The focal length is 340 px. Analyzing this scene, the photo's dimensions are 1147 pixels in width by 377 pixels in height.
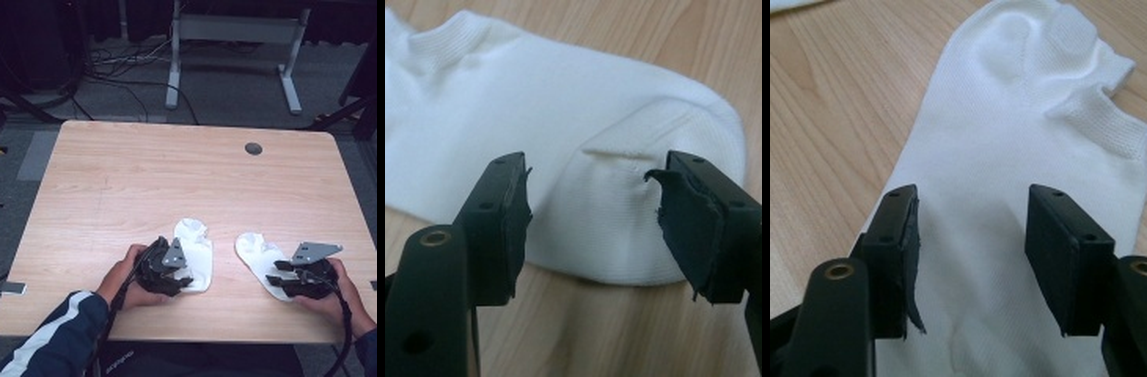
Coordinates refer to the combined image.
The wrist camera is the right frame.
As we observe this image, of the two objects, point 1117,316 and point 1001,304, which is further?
point 1001,304

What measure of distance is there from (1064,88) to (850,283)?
119 millimetres

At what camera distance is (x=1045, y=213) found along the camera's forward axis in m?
0.081

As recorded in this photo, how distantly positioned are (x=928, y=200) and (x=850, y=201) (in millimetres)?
32

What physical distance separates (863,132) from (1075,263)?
92mm

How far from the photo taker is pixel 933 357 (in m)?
0.084

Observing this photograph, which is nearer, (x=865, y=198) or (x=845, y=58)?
(x=865, y=198)

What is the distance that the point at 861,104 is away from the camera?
0.438ft

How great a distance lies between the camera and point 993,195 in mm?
103

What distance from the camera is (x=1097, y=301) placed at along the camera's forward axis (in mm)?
68

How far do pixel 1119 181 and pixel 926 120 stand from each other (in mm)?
76

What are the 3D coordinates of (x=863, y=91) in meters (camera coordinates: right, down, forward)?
(-0.038, -0.039, 0.136)

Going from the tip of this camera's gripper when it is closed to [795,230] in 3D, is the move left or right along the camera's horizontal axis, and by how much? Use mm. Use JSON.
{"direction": "left", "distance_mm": 58}

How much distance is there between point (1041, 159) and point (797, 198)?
8.3cm

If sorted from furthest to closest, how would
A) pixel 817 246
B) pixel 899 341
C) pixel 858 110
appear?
pixel 858 110
pixel 817 246
pixel 899 341

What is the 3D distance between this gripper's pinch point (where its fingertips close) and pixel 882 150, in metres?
0.041

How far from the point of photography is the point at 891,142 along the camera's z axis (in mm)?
127

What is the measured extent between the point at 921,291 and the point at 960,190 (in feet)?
0.102

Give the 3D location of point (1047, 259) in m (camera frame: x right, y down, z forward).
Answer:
(0.020, 0.016, 0.079)

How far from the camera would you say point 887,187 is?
11.9 cm

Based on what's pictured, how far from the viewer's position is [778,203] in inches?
4.45

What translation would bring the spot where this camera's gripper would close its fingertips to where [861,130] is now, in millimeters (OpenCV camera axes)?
(-41, -28, 15)

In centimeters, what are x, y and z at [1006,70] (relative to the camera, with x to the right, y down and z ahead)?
(2.0, -5.0, 14.5)

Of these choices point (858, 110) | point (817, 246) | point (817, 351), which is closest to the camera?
point (817, 351)

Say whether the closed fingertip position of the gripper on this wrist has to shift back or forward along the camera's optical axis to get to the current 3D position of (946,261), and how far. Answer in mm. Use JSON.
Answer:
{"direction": "back", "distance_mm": 20}

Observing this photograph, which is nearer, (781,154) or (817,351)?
(817,351)

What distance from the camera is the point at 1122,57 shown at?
15.4cm
